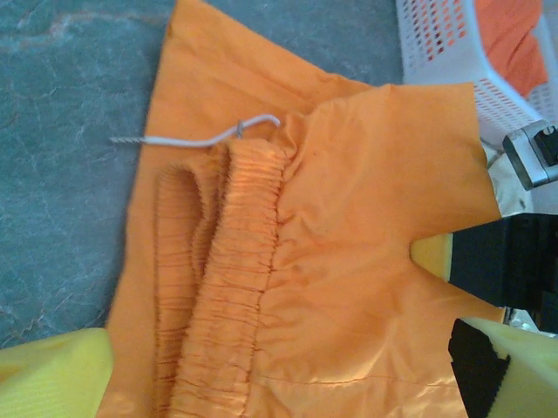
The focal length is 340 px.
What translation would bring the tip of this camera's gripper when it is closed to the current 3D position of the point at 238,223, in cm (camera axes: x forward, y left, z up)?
(10.3, 2.2, 2.7)

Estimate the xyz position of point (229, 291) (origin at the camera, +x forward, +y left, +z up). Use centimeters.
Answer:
(19.1, 2.5, -4.6)

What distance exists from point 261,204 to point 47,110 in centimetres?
13.0

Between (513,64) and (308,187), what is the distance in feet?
1.842

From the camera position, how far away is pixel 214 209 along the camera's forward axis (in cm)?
20.1

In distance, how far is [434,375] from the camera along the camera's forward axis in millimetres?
224

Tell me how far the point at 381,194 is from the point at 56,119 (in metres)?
0.213

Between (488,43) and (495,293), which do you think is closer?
(495,293)

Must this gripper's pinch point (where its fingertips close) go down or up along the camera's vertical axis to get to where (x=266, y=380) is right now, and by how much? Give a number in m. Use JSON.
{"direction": "down", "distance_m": 0.061}

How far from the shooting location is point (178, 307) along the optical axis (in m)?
0.194

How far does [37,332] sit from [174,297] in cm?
6.7

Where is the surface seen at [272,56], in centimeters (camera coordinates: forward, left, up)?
(25.1, 0.2, 11.3)

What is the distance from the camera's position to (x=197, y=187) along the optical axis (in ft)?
0.677

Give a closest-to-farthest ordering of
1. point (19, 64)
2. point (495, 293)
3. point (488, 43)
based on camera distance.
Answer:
1. point (19, 64)
2. point (495, 293)
3. point (488, 43)

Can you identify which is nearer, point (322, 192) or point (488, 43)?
point (322, 192)

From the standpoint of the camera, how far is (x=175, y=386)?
17.6 centimetres

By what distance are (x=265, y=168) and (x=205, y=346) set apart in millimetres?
105

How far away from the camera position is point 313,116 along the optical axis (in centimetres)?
23.0

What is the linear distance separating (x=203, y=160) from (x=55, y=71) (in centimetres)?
9.7

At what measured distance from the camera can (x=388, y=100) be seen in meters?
0.256

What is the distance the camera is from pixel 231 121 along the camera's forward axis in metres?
0.239

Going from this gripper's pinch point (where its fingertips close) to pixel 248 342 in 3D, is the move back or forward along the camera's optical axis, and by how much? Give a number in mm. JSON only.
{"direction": "forward", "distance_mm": 95}

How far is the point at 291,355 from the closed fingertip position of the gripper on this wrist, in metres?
0.120

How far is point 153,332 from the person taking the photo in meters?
0.188

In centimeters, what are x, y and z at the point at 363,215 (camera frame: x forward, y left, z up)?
(24.4, -6.3, -0.4)

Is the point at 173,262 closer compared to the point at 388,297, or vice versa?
the point at 173,262

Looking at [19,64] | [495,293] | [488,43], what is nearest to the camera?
[19,64]
